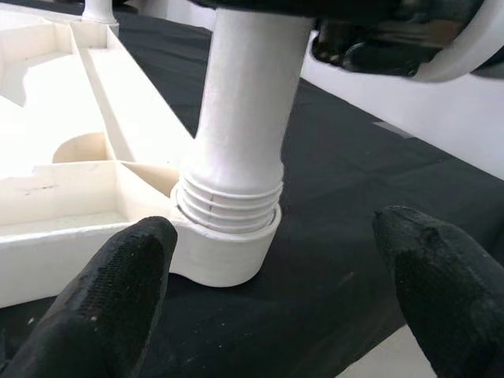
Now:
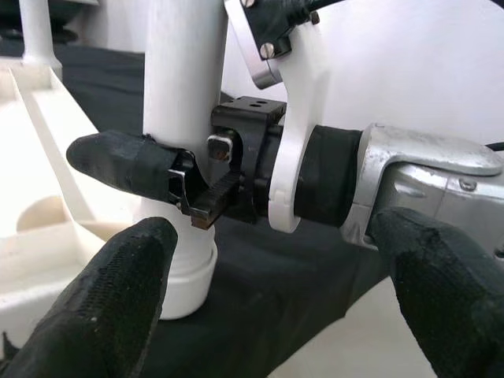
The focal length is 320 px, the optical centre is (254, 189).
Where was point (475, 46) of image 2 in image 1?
out of view
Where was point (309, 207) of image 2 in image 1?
moved
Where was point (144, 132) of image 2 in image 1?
moved
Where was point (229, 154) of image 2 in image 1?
moved
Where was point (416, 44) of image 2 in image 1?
out of view
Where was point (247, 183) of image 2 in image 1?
moved
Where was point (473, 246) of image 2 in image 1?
on the gripper
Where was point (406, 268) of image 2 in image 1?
on the gripper
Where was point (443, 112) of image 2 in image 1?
out of view
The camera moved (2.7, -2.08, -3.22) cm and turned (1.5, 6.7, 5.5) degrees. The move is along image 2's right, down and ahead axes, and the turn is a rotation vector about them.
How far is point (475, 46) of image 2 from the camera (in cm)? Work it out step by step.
Match in image 1: out of view, so can't triangulate
Depth by eye: about 40.4 cm
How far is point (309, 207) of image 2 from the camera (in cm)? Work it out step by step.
Match in image 1: it moved, so can't triangulate
Depth by eye: about 14.3 cm
